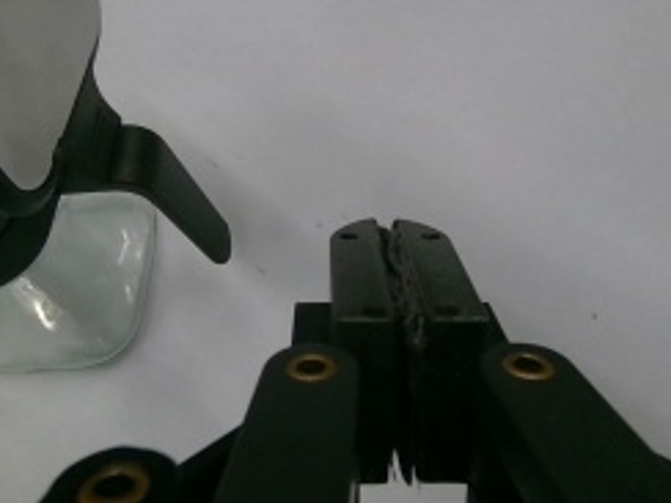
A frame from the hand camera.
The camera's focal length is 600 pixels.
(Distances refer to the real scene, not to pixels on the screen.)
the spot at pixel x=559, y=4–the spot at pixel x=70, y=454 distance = 26.6 centimeters
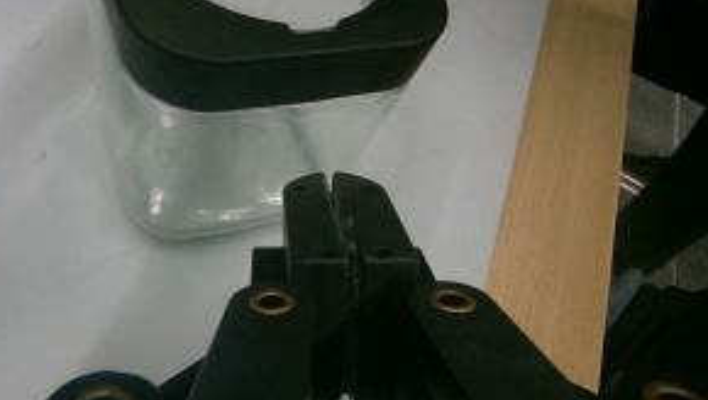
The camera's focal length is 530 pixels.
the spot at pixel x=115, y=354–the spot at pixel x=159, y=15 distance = 9.3 centimeters
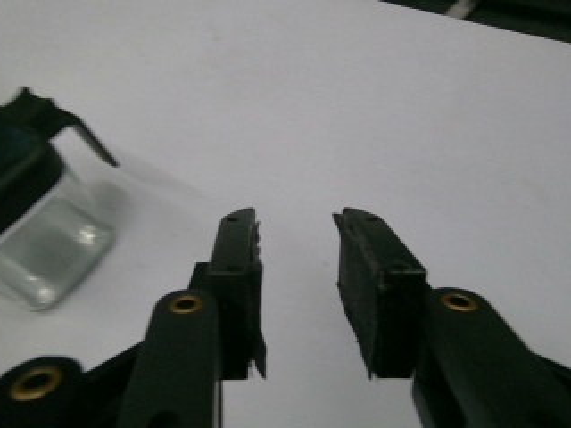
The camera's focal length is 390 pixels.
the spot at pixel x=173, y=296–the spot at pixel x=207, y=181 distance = 20.0 centimeters
